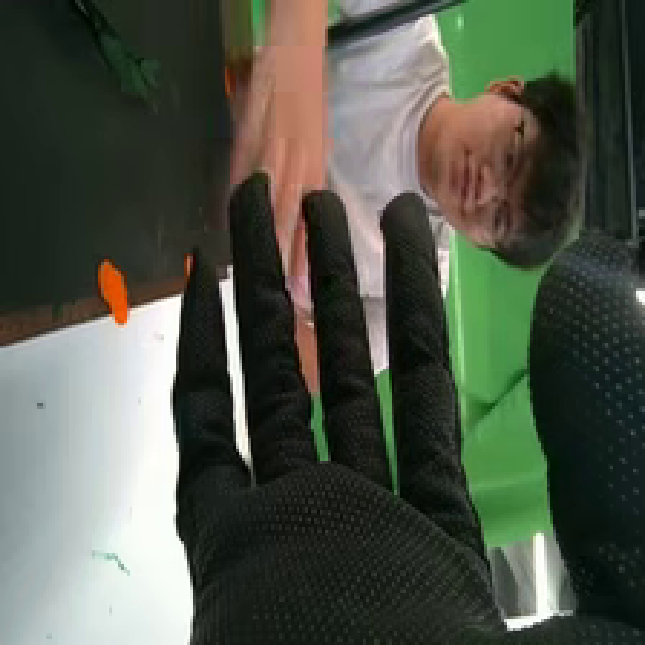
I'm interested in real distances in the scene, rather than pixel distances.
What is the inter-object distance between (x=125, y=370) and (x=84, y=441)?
0.108 feet

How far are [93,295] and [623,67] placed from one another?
3270 millimetres

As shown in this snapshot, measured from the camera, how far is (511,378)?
134.6 cm

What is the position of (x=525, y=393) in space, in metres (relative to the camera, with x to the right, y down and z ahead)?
(0.817, 0.168, 1.321)

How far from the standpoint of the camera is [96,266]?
6.53 inches

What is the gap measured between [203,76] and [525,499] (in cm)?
154.2

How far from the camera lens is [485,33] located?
51.62 inches

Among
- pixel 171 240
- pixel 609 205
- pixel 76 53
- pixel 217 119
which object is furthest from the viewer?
pixel 609 205

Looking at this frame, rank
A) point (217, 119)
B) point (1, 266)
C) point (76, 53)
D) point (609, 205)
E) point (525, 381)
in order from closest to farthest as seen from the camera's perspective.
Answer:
point (1, 266)
point (76, 53)
point (217, 119)
point (525, 381)
point (609, 205)

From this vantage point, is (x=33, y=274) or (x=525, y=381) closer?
(x=33, y=274)

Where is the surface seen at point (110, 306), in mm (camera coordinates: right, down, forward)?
(-115, -4, 173)

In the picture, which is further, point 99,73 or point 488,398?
point 488,398

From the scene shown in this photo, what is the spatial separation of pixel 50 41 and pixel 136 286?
7.7 cm

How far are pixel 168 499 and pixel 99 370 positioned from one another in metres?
0.07

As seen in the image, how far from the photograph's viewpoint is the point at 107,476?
0.536ft

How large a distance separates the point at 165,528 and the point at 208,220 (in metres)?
0.15

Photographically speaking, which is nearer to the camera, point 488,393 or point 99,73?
point 99,73

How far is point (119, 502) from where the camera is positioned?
17.0cm

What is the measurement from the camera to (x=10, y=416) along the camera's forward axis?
0.12 m

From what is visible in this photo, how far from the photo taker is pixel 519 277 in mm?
1341

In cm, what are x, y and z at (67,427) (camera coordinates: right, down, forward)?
(-11.5, 2.7, 14.4)

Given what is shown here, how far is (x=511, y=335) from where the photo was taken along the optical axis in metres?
1.35

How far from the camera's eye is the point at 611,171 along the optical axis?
8.016 ft
